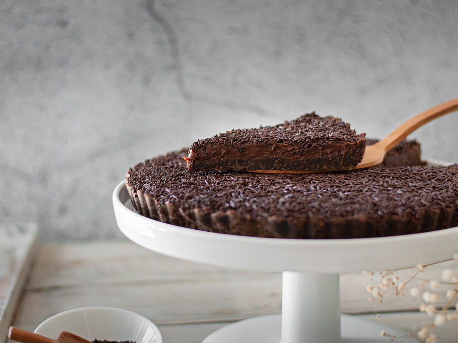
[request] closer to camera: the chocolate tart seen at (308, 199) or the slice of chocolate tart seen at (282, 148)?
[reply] the chocolate tart
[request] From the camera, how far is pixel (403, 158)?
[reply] 47.8 centimetres
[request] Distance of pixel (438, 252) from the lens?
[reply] 31.1 centimetres
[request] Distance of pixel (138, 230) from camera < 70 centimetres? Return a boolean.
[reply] true
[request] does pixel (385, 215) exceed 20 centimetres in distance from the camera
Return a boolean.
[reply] true
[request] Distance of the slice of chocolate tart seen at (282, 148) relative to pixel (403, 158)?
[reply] 13.1 centimetres
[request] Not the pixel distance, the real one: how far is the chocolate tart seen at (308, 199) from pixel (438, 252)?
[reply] 7.5 centimetres
